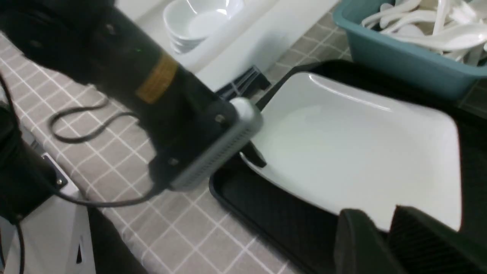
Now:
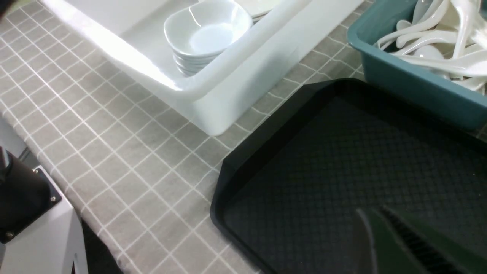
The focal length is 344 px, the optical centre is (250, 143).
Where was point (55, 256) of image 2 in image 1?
[63, 234]
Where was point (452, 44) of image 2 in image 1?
[432, 22]
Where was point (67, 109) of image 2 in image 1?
[71, 100]
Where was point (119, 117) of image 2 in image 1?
[121, 105]
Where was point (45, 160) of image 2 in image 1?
[51, 147]
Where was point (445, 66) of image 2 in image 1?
[426, 41]
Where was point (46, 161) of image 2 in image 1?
[53, 147]
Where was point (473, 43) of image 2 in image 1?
[451, 20]
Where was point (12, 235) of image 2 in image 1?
[21, 217]
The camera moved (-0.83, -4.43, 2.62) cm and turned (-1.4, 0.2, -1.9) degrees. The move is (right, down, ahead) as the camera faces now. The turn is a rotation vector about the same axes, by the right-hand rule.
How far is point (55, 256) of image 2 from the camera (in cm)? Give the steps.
Same point in image 1: (63, 234)
Lens distortion: small
Without the rotation = (63, 234) rotated by (1.4, -0.2, 1.9) degrees = (60, 219)
Disparity in y = 219 - 256 = -37 px
Pixels from centre = 219 - 143 = 76 px
Depth = (focal length * move down - pixels from centre * move ahead) / disparity = (344 * (-4.43) - 76 * 2.62) / (-37) = (-1523.92 - 199.12) / (-37) = -1723.04 / (-37) = 46.6 cm
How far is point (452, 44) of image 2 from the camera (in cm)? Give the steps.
Same point in image 1: (432, 22)
Lens distortion: small
Without the rotation = (432, 22) rotated by (1.4, -0.2, 1.9) degrees = (436, 19)
Disparity in y = 19 - 44 = -25 px
Pixels from centre = 19 - 143 = -124 px
Depth = (focal length * move down - pixels from centre * move ahead) / disparity = (344 * (-4.43) - (-124) * 2.62) / (-25) = (-1523.92 - (-324.88)) / (-25) = -1199.04 / (-25) = 48.0 cm
